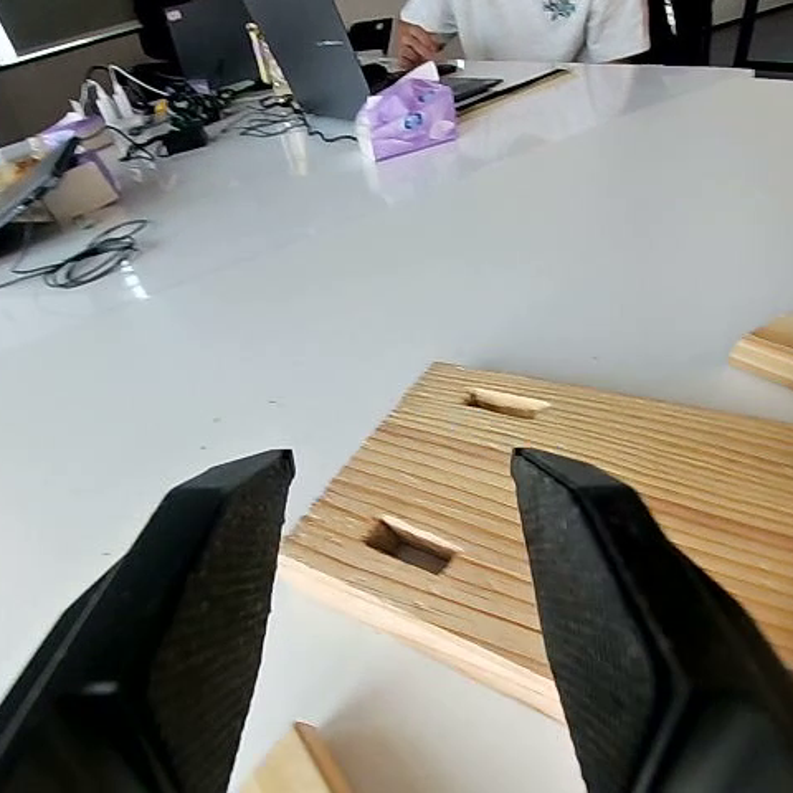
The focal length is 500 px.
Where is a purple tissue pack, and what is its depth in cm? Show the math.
Position in the image: (410, 116)
Edges: (355, 129), (454, 102)
Size in pixels = sqrt((454 - 355)^2 + (129 - 102)^2) = 103 px
Actual size: about 12.8 cm
Depth = focal length * actual size / size in pixels = 500 * 12.8 / 103 = 62.1 cm
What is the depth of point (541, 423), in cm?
22.4
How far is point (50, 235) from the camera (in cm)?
71.7
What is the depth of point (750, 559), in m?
0.17
